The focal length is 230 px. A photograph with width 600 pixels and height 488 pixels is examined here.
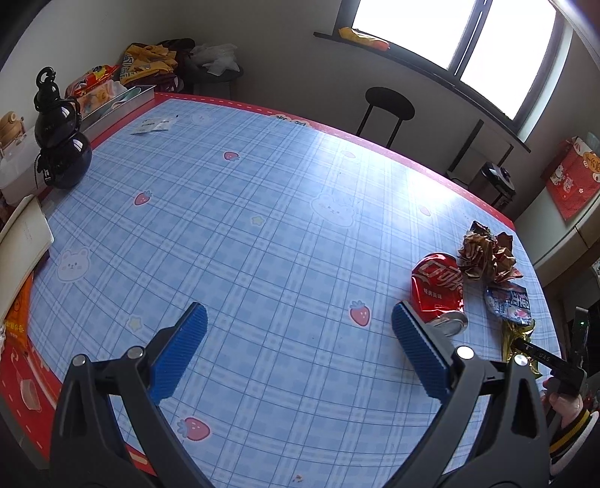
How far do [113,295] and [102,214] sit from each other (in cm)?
13.7

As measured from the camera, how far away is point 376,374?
0.206 m

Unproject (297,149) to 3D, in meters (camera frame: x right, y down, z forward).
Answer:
(-0.005, -0.172, 0.412)

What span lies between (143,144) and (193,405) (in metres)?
0.441

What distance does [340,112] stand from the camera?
1134 mm

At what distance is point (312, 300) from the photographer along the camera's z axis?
24.5 centimetres

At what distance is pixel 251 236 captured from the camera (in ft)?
0.910

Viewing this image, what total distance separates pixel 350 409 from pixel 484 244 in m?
0.314

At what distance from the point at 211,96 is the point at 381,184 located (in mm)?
1123

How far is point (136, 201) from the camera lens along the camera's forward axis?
26.9 cm

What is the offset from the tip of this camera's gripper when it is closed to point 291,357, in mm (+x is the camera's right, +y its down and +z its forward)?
(-8, 78, 74)

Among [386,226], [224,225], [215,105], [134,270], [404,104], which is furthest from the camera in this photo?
[404,104]

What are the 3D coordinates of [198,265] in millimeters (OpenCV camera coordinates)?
(-113, 28, 239)

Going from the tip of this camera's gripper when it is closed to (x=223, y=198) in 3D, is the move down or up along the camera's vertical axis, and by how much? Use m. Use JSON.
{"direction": "up", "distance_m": 0.093}

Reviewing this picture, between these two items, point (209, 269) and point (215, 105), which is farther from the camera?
point (215, 105)

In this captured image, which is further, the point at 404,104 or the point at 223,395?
the point at 404,104

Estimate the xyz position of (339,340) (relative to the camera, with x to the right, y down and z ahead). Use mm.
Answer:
(41, 104, 223)

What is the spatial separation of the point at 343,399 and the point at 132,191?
38.8 centimetres

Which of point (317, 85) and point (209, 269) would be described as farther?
point (317, 85)

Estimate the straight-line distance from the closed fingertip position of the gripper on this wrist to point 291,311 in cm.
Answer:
11.0

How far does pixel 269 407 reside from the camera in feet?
0.558

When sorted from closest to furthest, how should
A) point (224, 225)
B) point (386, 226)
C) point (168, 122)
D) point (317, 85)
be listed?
point (224, 225) < point (386, 226) < point (168, 122) < point (317, 85)

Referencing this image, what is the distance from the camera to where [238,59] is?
921 millimetres

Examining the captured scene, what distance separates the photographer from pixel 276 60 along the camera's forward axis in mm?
924

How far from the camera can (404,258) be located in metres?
0.308

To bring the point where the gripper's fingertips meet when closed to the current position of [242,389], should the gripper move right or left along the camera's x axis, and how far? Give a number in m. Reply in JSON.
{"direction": "left", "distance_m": 0.053}

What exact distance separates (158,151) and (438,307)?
1.617 feet
